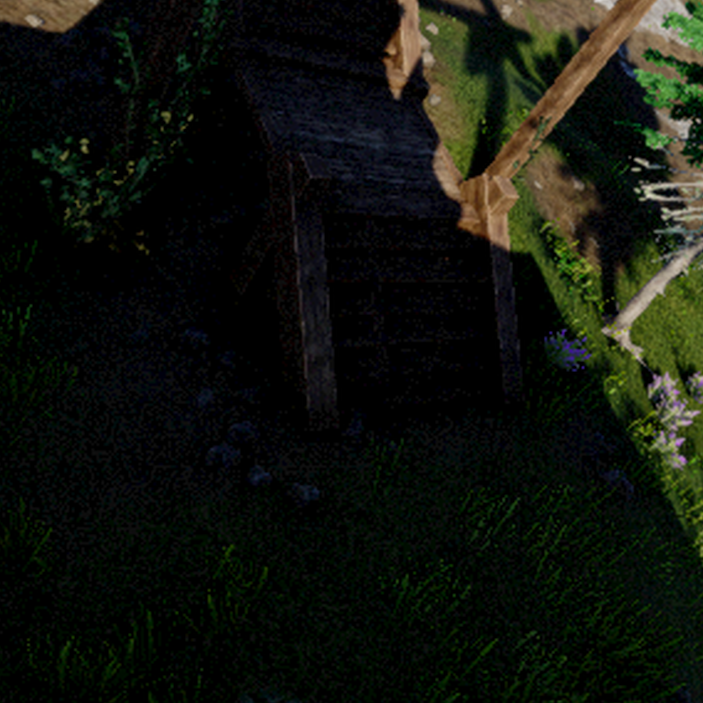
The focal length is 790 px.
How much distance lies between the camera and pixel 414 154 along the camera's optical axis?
11.2 meters

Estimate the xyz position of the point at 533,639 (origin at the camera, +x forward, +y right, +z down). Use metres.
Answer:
(7.41, 1.75, 2.69)

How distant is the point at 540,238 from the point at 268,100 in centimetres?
557

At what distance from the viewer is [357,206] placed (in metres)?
9.74

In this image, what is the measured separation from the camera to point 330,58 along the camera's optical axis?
11.3 m

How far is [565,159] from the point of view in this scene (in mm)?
16380

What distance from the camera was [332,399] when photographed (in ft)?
30.0

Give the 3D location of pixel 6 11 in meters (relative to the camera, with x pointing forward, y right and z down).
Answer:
(12.82, -5.14, -5.25)

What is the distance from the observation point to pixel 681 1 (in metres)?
28.2

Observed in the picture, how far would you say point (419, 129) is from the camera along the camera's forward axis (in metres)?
11.6

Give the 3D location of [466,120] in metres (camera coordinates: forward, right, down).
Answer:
(14.55, 2.23, -4.40)

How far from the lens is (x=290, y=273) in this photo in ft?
29.9

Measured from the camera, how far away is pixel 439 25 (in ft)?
56.6
